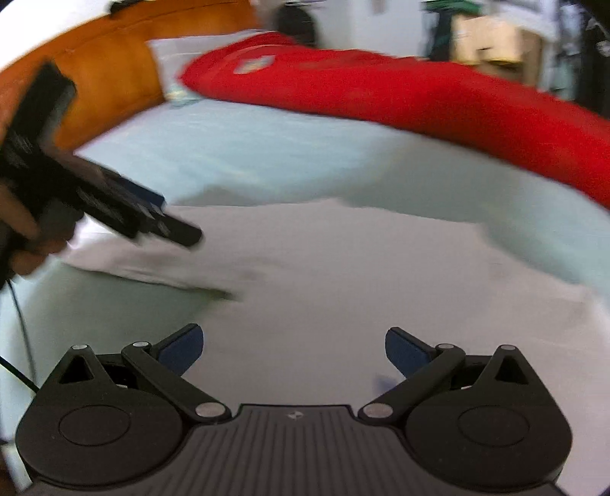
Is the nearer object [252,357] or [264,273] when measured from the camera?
[252,357]

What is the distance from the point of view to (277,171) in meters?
0.385

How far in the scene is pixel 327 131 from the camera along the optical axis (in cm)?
47.7

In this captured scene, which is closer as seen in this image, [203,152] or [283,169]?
[283,169]

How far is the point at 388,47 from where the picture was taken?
63.15 inches

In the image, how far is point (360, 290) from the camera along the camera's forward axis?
0.216 m

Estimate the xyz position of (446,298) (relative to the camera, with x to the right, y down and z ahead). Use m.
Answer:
(0.117, 0.027, 0.197)

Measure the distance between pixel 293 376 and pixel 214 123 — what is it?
2.058ft

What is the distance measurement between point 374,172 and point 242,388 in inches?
12.11

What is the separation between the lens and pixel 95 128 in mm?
788

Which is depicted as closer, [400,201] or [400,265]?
[400,265]

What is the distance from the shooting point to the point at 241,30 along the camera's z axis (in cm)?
103.6

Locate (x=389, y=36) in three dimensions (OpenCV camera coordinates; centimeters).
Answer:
(70.7, -171.7, 153.1)

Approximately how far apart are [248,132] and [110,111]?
0.759 metres

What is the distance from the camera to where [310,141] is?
450 millimetres

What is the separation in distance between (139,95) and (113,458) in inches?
48.85

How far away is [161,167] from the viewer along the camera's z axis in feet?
1.516

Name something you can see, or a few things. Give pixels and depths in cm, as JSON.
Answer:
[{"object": "long red bolster", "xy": [419, 95], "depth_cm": 39.6}, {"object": "pale blue bed sheet", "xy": [244, 153], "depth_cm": 44.8}, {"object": "orange wooden headboard", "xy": [114, 76], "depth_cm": 75.1}, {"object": "white long-sleeved shirt", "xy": [343, 275], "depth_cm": 22.9}, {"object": "white pillow", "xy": [179, 53], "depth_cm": 85.2}]
